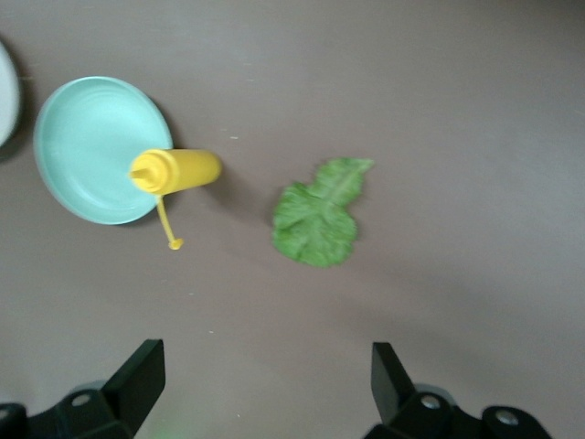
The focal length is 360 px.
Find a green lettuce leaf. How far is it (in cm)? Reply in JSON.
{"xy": [315, 232], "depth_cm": 48.2}
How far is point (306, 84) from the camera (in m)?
0.452
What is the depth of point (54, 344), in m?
0.589
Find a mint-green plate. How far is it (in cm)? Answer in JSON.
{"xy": [96, 123], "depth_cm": 49.3}
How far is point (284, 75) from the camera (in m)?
0.453
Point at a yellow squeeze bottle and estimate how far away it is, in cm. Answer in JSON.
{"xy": [161, 173], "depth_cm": 34.3}
